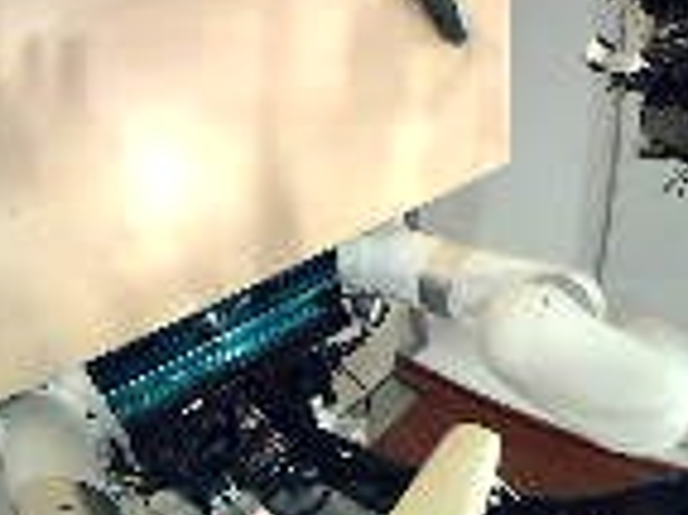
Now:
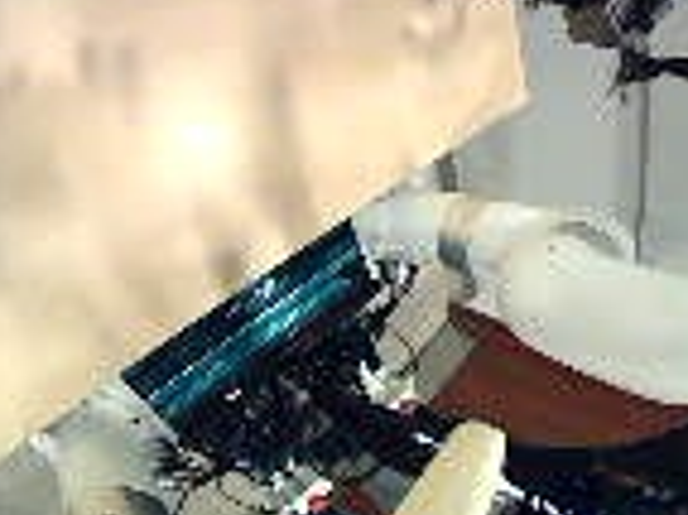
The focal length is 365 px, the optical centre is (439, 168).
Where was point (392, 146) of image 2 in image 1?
[382, 186]
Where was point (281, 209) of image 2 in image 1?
[270, 229]
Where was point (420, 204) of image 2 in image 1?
[404, 244]
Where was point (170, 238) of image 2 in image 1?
[167, 235]
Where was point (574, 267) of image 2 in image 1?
[557, 316]
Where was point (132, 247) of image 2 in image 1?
[127, 236]
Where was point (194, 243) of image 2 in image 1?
[189, 244]
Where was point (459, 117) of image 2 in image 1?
[445, 170]
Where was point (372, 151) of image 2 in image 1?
[367, 187]
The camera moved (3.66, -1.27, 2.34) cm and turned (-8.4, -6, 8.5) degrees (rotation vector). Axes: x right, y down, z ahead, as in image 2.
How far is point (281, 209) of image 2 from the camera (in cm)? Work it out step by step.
Match in image 1: (270, 229)
Lens distortion: too large to triangulate
Estimated depth ≈ 34.1 cm
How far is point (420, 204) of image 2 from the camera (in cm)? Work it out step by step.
Match in image 1: (404, 244)
Lens distortion: small
Without the rotation = (404, 244) rotated by (8.4, 6, -8.5) degrees = (450, 191)
Disparity in x = 450 - 420 = 30 px
Pixels from centre = 450 - 439 = 11 px
Depth = (focal length · move right - pixels from centre · move ahead) / disparity = (365 · 3.66 - 11 · 2.34) / 30 = (1335.9 - 25.74) / 30 = 1310.16 / 30 = 43.7 cm
